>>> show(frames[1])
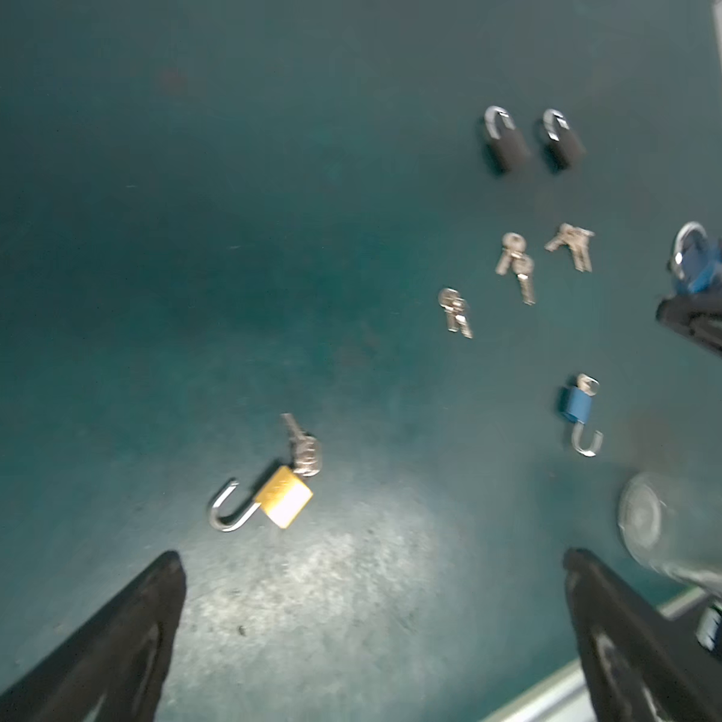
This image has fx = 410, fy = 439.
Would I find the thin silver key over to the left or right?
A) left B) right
B
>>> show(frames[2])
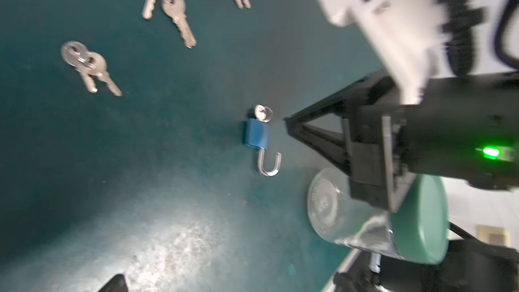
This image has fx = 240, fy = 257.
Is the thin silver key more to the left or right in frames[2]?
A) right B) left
B
